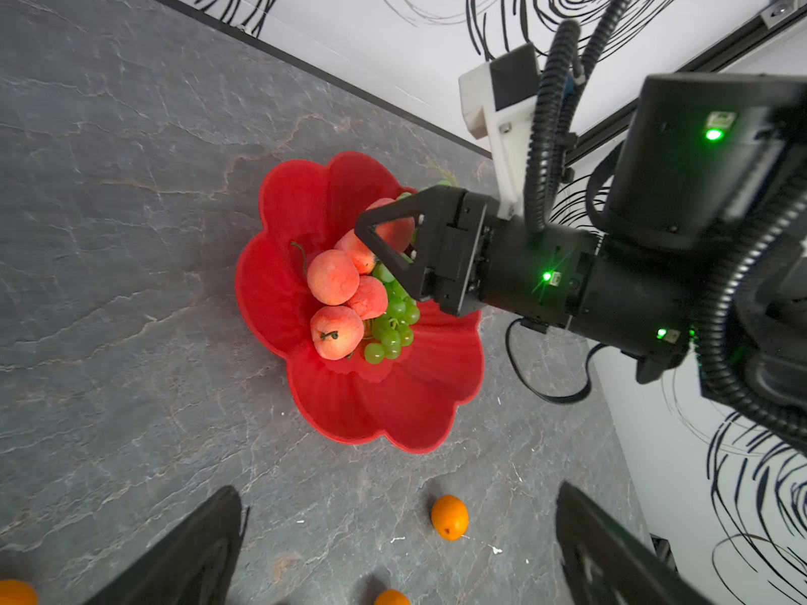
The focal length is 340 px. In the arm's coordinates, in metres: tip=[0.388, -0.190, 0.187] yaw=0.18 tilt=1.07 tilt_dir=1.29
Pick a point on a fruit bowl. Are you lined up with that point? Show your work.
Fruit bowl: pixel (391, 414)
Where the gripper would land if lowered vertically: (225, 485)
Offset right in the picture: about 0.114 m
Offset up in the picture: about 0.048 m
Picture right, in the arm's axes = (cos(yaw), sin(yaw)) = (cos(0.18), sin(0.18)) = (0.984, 0.179)
Picture up, in the arm's axes = (-sin(yaw), cos(yaw)) = (-0.179, 0.984)
Move = offset right * picture right + offset up * picture up = 0.114 * (0.984, 0.179) + 0.048 * (-0.179, 0.984) = (0.104, 0.068) m
Goal = tip + move = (0.388, -0.190) + (0.104, 0.068) = (0.492, -0.122) m
Length of the move = sqrt(0.104^2 + 0.068^2) = 0.124 m
Lined up (within 0.02 m)? 0.124 >= 0.02, so no
